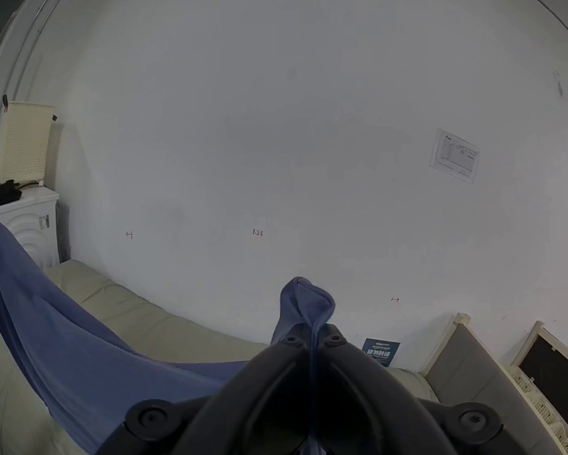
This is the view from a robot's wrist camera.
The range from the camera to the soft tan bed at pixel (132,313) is 0.83 m.
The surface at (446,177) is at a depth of 0.73 m.
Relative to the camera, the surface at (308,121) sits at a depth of 0.77 m.
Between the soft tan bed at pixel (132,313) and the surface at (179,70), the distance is 1.06 m.
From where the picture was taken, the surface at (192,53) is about 0.78 m away.
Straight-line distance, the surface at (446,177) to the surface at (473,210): 0.20 m.
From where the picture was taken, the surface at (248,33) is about 0.73 m away.
